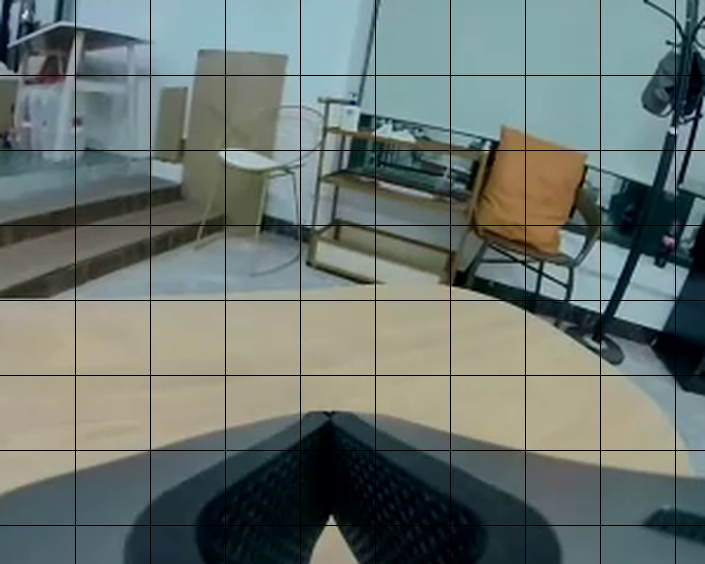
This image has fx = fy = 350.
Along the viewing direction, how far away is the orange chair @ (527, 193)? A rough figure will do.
137 centimetres.

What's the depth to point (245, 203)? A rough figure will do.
191 centimetres.

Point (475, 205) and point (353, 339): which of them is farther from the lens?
Point (475, 205).

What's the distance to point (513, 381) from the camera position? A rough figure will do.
41 centimetres.

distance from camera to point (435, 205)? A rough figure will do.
141 centimetres.

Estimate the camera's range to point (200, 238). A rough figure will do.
175 centimetres.

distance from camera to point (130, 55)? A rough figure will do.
158 centimetres.

